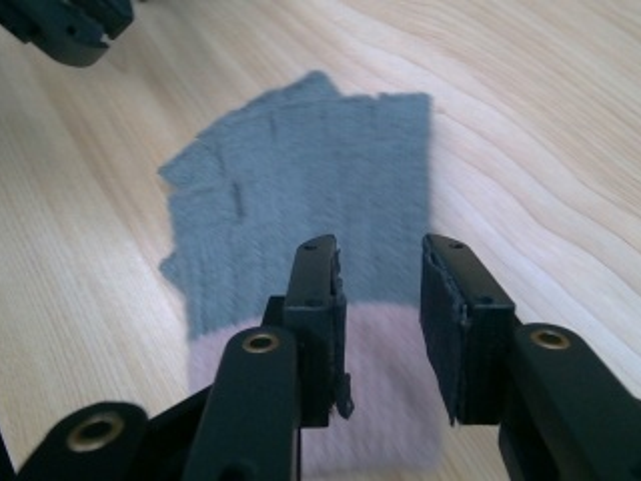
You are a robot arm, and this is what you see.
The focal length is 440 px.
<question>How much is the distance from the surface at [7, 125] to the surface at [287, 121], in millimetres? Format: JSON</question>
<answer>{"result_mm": 160}</answer>
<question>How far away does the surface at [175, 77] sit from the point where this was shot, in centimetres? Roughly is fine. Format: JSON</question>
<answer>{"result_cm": 24}</answer>
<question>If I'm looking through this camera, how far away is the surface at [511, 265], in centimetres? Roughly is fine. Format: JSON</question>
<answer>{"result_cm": 17}</answer>
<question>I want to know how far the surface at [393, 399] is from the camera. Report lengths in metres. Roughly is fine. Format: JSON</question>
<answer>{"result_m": 0.16}</answer>
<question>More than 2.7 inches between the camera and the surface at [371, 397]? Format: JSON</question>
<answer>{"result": true}</answer>
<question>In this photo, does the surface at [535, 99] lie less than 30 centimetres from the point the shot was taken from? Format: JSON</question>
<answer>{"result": true}</answer>
